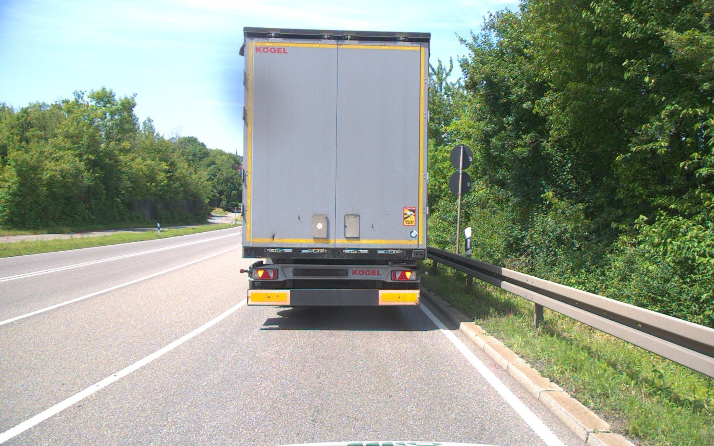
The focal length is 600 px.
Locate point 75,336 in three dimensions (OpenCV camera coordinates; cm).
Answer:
(-369, 143, 770)

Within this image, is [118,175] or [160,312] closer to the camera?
[160,312]

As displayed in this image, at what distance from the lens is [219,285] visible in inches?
535

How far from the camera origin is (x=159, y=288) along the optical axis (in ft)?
42.5

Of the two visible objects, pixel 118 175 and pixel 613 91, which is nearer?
pixel 613 91

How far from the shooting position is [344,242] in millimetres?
8145

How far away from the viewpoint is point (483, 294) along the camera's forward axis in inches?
454

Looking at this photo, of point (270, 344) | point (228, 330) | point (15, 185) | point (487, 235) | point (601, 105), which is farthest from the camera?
point (15, 185)

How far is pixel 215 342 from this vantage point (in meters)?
7.42

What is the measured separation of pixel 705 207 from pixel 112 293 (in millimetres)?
10672

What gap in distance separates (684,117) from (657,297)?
8.78ft

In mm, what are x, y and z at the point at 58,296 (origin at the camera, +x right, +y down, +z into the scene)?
(-5726, 1390, 11302)

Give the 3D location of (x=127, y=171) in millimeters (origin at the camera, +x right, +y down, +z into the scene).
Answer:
(-22838, -4455, 58200)

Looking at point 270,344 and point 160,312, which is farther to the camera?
point 160,312

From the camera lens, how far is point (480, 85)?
16106mm

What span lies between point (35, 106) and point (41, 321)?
74.1 meters

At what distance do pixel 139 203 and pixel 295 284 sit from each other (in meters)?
66.3

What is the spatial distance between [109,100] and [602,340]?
66.8 m

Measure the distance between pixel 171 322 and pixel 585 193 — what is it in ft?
31.7

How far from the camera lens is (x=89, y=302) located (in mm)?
10715

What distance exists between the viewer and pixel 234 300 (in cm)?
1117

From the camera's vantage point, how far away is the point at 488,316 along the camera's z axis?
9.06 metres

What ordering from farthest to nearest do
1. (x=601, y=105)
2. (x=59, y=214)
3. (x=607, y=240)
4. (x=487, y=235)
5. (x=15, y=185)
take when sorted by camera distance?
(x=59, y=214), (x=15, y=185), (x=487, y=235), (x=601, y=105), (x=607, y=240)
